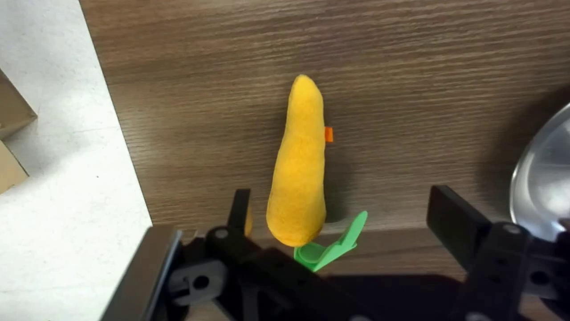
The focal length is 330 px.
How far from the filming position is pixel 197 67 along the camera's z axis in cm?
22.3

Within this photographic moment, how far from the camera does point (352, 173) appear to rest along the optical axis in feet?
0.79

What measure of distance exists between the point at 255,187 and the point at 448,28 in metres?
0.17

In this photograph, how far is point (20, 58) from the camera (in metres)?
0.98

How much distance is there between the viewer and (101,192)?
45.54 inches

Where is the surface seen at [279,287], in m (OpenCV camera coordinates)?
(-0.002, 0.032, 0.084)

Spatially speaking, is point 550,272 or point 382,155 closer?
point 550,272

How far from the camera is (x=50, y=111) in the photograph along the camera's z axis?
3.440ft

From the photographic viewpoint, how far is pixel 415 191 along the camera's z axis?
241 millimetres

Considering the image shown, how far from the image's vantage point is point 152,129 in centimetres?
24.4

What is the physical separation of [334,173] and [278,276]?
16.1cm

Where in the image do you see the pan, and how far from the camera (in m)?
(545, 174), 0.212 m

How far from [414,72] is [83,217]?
4.346ft

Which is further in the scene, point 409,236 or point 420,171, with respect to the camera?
point 409,236

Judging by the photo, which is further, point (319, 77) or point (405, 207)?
point (405, 207)

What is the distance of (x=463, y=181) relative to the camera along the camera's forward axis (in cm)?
23.4

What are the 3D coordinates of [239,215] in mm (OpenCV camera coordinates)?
(-19, 22, 132)

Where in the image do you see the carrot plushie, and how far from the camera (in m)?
[300,169], 0.191 m

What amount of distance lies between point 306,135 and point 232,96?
6.7cm
